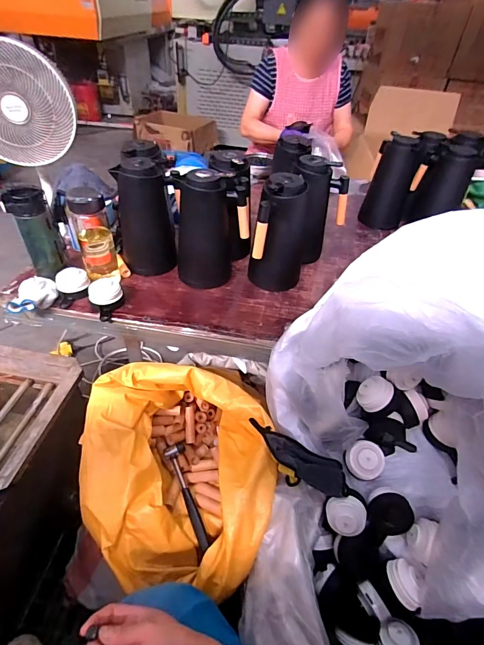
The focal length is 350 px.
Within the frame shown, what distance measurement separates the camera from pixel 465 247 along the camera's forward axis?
27.43 inches

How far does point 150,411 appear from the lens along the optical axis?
74.7 cm

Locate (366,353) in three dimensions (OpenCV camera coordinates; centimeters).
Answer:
(18.2, 4.5, 51.4)

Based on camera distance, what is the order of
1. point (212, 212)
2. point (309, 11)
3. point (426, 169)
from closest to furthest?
1. point (212, 212)
2. point (426, 169)
3. point (309, 11)

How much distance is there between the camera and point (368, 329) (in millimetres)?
503

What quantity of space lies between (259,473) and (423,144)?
100.1cm

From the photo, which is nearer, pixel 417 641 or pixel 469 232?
pixel 417 641

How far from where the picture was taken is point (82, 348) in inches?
62.50

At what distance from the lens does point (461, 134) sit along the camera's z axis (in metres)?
1.069

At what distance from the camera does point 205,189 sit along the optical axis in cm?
73.7

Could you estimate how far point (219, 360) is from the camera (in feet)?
3.077

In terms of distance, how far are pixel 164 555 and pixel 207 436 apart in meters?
0.241

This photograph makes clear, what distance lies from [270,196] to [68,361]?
0.616 m

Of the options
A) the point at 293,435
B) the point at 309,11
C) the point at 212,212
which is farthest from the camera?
the point at 309,11

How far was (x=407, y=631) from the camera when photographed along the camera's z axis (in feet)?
1.887

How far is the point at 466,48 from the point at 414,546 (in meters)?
2.679

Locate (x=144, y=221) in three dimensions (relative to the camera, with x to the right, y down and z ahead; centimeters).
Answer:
(-22.6, -23.4, 81.7)

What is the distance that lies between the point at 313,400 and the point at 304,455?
13.8 centimetres

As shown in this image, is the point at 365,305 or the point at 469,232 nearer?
the point at 365,305

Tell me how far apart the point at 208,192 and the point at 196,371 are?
37.8 centimetres

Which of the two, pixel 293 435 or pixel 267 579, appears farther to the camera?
pixel 293 435

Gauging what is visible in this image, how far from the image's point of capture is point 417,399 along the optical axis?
0.652 metres

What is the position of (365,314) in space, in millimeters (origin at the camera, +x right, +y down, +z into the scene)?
(183, -11, 520)
